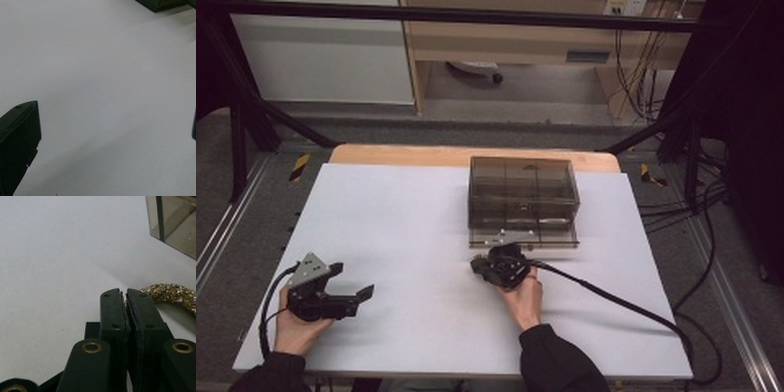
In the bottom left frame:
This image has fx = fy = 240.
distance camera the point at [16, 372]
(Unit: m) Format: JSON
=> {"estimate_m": 0.119}
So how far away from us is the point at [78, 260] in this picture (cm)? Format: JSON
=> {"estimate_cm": 14.8}
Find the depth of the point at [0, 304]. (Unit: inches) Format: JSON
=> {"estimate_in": 5.7}
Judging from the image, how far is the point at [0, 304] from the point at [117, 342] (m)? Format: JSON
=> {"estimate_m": 0.094}
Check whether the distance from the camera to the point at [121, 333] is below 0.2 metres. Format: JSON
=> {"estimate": true}
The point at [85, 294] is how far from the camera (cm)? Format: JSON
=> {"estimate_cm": 13.5}
